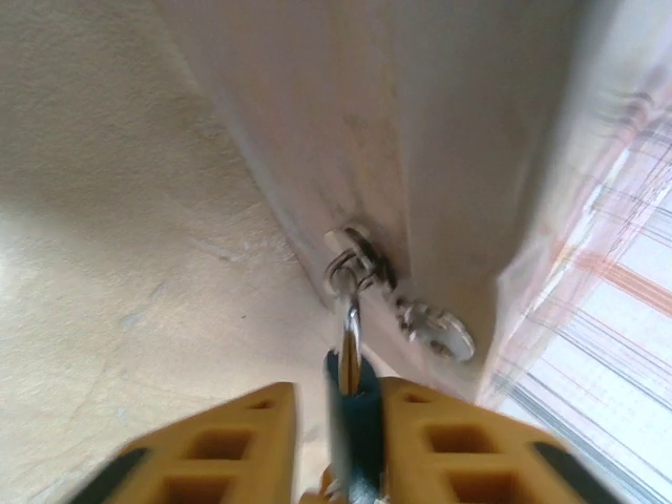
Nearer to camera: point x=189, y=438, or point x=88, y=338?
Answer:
Point x=189, y=438
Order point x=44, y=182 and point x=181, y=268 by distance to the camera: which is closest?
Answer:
Point x=44, y=182
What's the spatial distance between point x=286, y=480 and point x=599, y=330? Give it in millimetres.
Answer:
637 mm
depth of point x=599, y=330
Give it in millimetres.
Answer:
581 mm
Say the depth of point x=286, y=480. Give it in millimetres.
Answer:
80 mm
